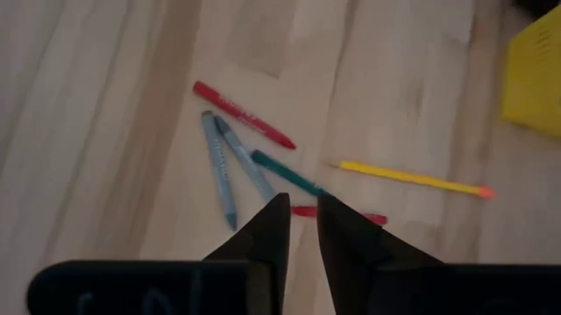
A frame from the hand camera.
Getting the TCP in line with the yellow bin located at [535, 79] takes nine inches right and one inch up.
To be in line with the yellow pencil located at [412, 178], the fingertips should slide four inches right.
The green crayon located at [280, 171] is located four inches from the end effector's fingertips.
The distance between the camera and the yellow pencil located at [412, 178] comes out to ten inches.
